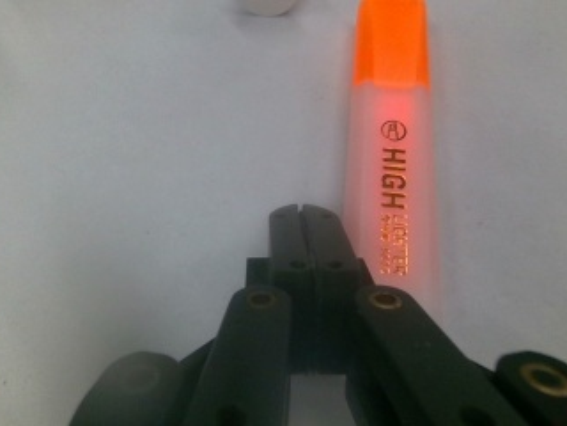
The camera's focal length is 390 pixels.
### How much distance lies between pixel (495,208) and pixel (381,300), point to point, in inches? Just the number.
2.6

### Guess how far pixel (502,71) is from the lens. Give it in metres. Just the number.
0.135

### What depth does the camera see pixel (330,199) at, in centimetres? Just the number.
12.1

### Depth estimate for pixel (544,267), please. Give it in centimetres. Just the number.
10.9

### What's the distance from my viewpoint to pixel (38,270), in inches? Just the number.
4.6

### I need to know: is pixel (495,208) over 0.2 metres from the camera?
no

